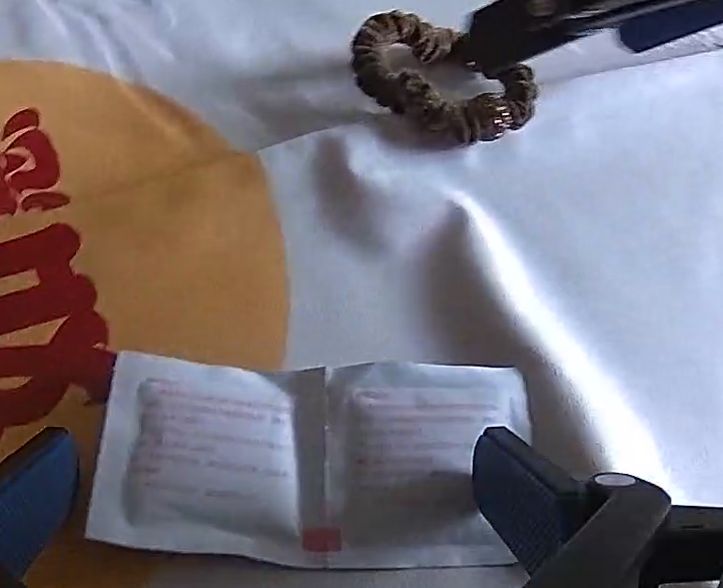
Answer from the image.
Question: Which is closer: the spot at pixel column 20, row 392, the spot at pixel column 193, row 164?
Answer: spot at pixel column 20, row 392

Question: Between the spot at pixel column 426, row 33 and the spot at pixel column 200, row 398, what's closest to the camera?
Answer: spot at pixel column 200, row 398

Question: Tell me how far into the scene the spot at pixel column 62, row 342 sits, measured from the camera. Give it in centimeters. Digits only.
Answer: 17.6

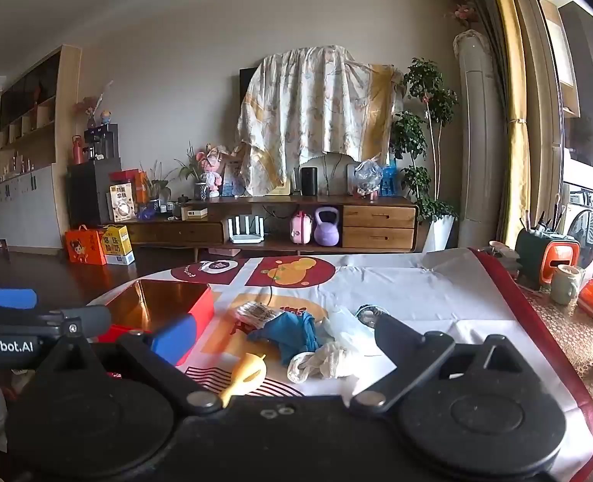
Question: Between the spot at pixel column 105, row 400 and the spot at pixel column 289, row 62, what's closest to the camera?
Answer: spot at pixel column 105, row 400

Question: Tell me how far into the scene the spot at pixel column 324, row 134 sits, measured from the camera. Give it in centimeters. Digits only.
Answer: 194.2

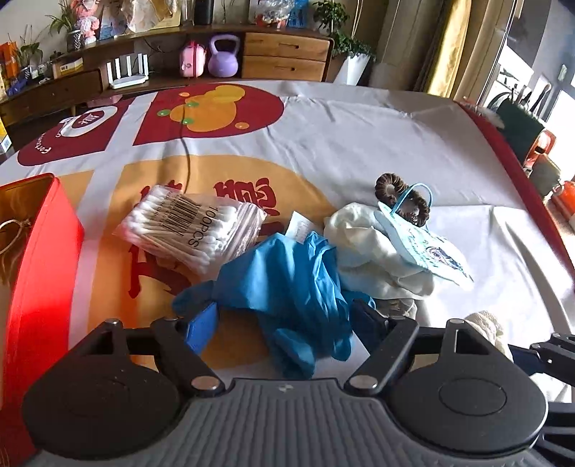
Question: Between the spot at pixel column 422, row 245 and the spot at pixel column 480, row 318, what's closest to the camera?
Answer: spot at pixel column 480, row 318

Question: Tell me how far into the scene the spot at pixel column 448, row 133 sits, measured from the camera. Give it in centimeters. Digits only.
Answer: 42.8

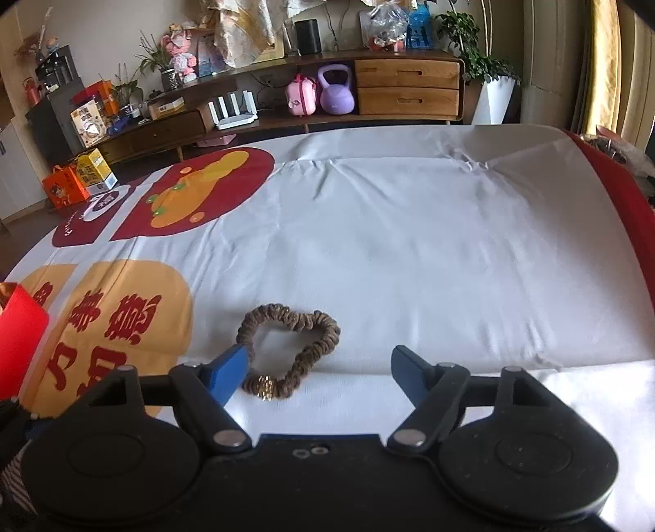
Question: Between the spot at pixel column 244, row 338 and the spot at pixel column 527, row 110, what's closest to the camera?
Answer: spot at pixel column 244, row 338

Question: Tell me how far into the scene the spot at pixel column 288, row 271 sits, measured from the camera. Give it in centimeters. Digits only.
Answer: 25.3

